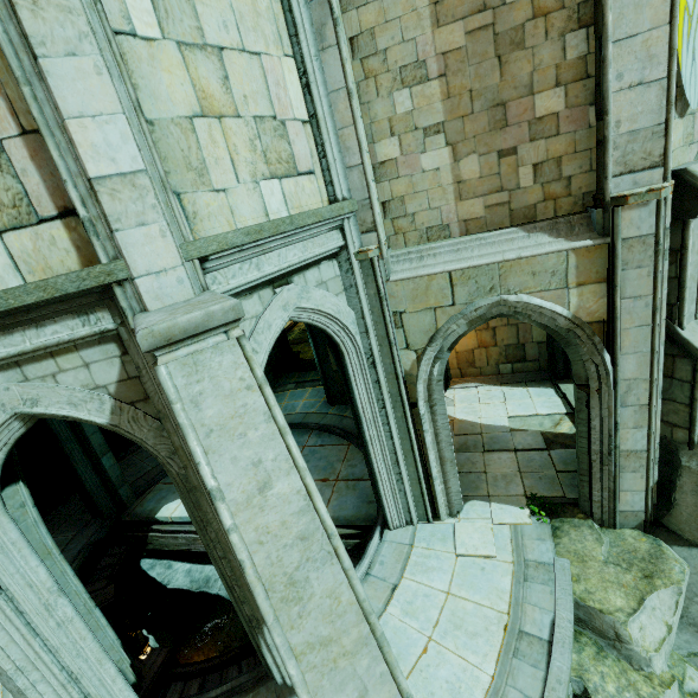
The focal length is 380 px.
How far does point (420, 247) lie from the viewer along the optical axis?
6.74m

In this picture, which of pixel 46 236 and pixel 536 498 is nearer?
pixel 46 236

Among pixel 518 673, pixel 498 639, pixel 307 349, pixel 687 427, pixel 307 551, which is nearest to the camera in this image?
pixel 307 551

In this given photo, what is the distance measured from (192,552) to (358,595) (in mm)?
10577

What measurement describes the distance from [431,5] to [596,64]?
252 centimetres

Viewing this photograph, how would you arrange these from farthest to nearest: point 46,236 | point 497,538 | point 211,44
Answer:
point 497,538 → point 211,44 → point 46,236

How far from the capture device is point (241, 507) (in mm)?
3189

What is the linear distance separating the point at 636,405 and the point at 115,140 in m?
8.30

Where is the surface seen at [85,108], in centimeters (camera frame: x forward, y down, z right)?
(329, -213, -233)

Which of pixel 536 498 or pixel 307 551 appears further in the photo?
pixel 536 498

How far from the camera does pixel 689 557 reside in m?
7.21

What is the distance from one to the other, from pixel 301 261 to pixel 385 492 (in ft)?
17.9

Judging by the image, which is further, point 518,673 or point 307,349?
point 307,349

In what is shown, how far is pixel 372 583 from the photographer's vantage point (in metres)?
7.75

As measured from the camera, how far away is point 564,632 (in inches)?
242

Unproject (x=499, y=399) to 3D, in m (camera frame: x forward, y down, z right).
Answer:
(12.46, 1.65, 4.91)

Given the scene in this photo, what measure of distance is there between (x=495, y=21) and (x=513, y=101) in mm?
1081

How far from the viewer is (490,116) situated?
5887 millimetres

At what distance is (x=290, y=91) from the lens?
217 inches

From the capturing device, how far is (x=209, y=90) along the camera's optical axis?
4.51 meters

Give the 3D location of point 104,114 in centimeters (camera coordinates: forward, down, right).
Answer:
(336, -213, -221)

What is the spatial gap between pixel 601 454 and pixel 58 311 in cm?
879

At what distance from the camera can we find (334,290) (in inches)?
262
